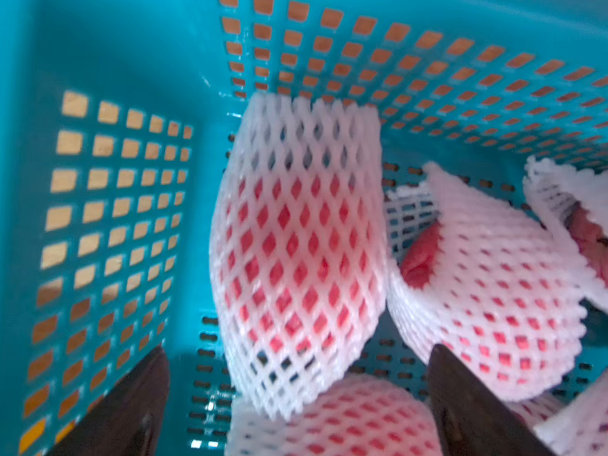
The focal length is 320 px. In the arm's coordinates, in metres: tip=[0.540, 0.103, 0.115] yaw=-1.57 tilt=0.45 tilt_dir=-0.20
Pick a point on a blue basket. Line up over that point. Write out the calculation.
Blue basket: at (140, 13)
Where the gripper would land: (296, 331)
Gap right in the picture ≈ -0.050 m
Gap up in the picture ≈ 0.098 m
Picture right, in the arm's axes = (cos(yaw), sin(yaw)) = (cos(-1.57), sin(-1.57)) = (0.001, -1.000)
Picture up, in the arm's axes = (-sin(yaw), cos(yaw)) = (1.000, 0.001)
Move = gap right × picture right + gap up × picture up = -0.050 × (0.001, -1.000) + 0.098 × (1.000, 0.001) = (0.098, 0.050) m
Goal = tip + move = (0.540, 0.103) + (0.098, 0.050) = (0.638, 0.153) m
Distance to move = √(0.098² + 0.050²) = 0.110 m
Lined up already (within 0.02 m)? 0.110 ≥ 0.02, so no
